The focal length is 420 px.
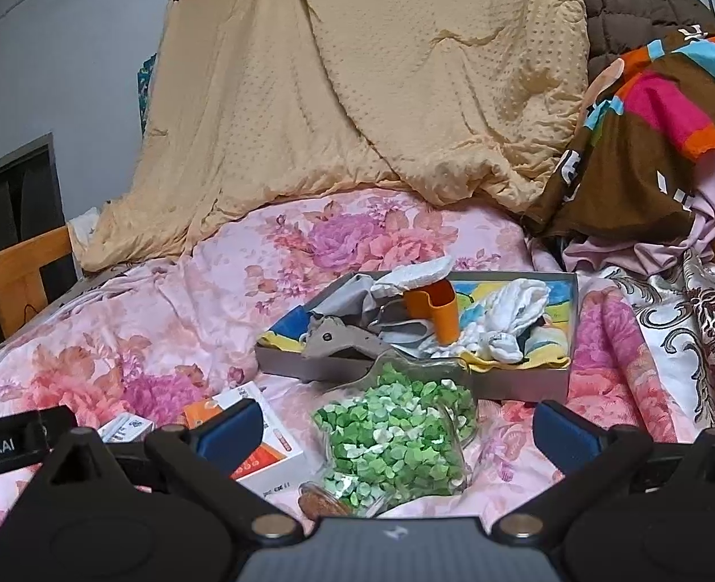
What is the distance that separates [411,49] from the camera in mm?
948

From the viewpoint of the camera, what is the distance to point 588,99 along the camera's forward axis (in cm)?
62.0

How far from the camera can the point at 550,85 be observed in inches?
26.56

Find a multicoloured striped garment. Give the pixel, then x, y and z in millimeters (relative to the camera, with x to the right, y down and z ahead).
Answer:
(665,115), at (404, -241, 419)

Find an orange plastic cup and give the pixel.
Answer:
(442,313)

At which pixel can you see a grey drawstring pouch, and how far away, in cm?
(335,341), 39.8 cm

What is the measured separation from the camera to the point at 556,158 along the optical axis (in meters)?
0.683

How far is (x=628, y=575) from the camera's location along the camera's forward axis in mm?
36

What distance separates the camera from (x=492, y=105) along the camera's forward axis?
2.804 feet

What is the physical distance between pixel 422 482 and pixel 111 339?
43.1 cm

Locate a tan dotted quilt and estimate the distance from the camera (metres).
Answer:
(369, 64), 0.941 metres

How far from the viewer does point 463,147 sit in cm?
76.8

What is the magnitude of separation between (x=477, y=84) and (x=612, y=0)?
1.286 feet

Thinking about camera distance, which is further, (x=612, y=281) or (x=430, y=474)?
(x=612, y=281)

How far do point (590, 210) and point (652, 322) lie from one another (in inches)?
8.06

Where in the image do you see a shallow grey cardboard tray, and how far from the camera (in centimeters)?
(526, 385), 34.2 centimeters

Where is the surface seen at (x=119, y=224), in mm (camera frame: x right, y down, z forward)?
(-534, -149, 830)

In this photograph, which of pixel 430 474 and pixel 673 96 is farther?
pixel 673 96

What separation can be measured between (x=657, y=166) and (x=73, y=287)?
3.322 ft

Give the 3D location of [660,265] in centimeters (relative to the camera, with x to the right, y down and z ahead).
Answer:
(37.4, -3.4, 42.7)

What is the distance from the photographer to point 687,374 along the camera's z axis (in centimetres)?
29.1

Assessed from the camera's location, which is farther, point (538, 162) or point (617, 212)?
point (538, 162)
